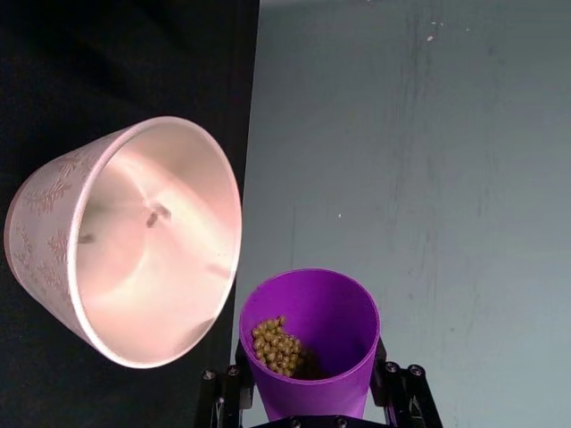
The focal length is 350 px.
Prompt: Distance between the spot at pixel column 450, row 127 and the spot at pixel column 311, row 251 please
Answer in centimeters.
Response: 32.8 centimeters

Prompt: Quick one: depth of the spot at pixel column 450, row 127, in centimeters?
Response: 59.6 centimeters

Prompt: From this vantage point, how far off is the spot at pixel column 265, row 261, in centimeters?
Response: 71.9 centimeters

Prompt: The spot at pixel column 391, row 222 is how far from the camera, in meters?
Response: 0.627 meters

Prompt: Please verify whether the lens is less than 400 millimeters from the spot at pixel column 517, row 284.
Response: no

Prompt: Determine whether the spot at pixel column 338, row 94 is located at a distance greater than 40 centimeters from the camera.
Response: yes

